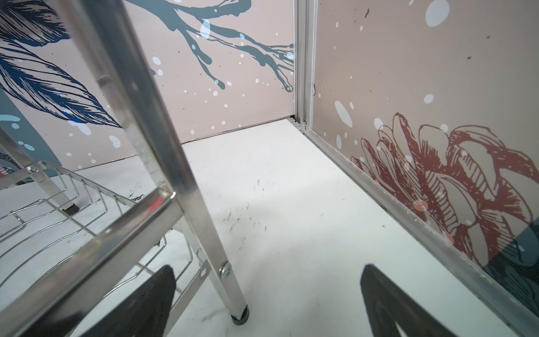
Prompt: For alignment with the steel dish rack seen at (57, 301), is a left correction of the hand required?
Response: Yep

